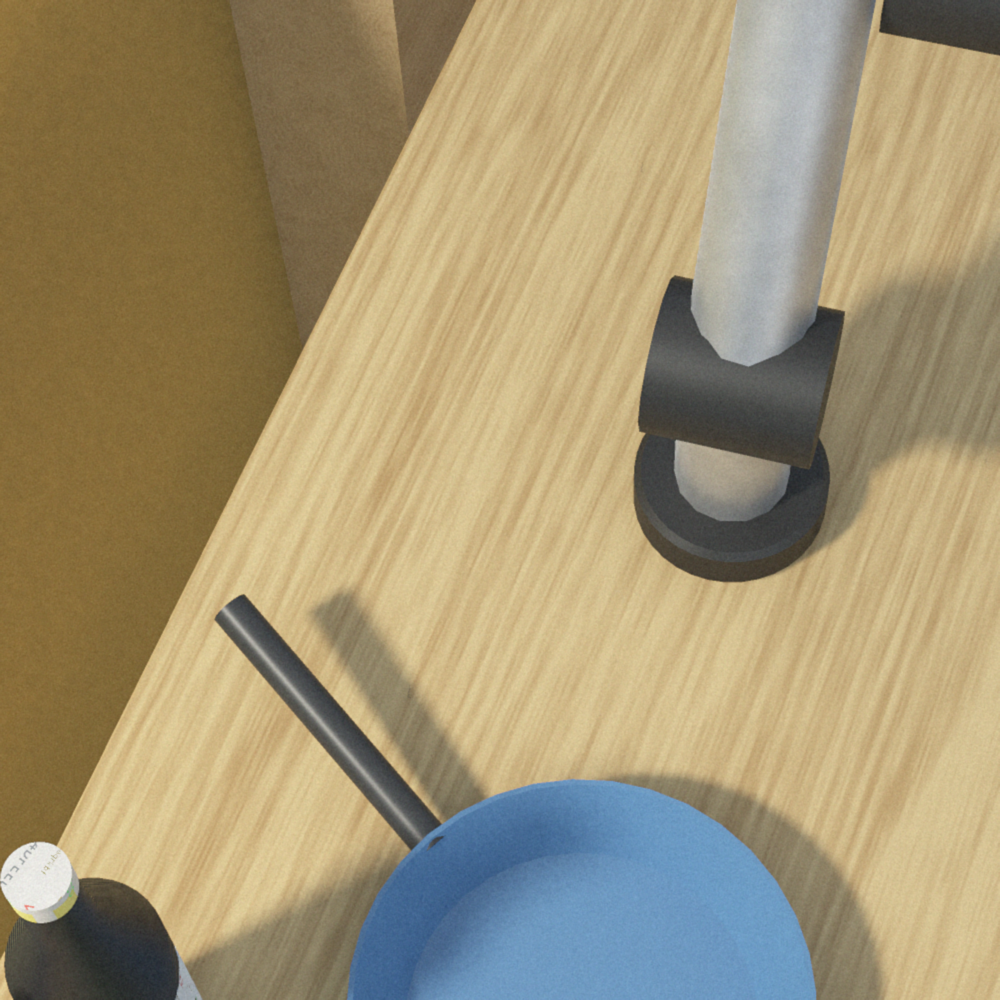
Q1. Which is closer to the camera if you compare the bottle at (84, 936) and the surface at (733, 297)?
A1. the bottle at (84, 936)

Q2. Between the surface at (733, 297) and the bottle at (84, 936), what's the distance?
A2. 45 centimeters

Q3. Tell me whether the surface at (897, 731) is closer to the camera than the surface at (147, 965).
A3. no

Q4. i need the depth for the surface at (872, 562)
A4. 145 centimeters

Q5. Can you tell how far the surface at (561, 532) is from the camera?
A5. 146 centimeters

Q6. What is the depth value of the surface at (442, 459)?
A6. 149 centimeters

